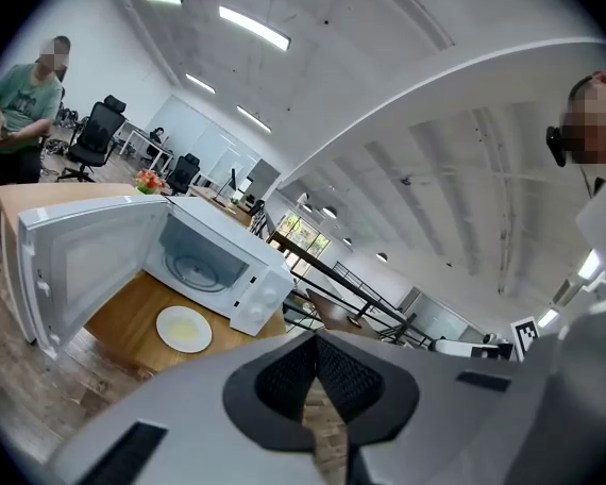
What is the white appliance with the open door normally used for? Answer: Heating or reheating food.
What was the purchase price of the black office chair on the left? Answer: The photo cannot show this.
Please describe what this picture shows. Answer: A tilted wide-angle view from above a gripper shows an open white microwave and a white plate on a wooden table, with people, office chairs and desks in a bright indoor space around them.
Compute the depth of the point at (165, 228) in camera coordinates. (Unit: metres) A rough figure will do. Leave out the unit. Answer: 0.4
I'm trying to figure out if the point at (417, 156) or the microwave at (225, 264) is closer to the camera. Which? Answer: microwave at (225, 264)
How far into the scene is the point at (457, 250), counting from the camera in metres? A rough figure will do. Leave out the unit. Answer: 3.3
